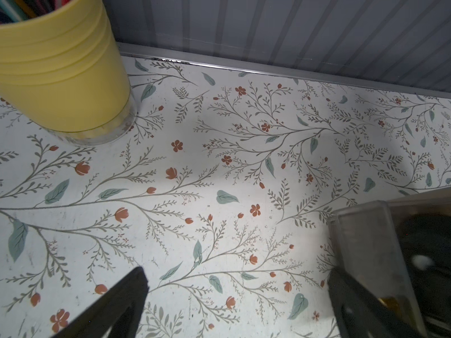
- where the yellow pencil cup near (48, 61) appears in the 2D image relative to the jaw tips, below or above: Above.
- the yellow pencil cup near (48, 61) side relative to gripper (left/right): Left.
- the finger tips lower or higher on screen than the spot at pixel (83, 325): Higher.
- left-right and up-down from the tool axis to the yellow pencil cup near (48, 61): 13.1 cm left, 9.1 cm up.
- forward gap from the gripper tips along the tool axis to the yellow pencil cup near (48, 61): 8.7 cm.
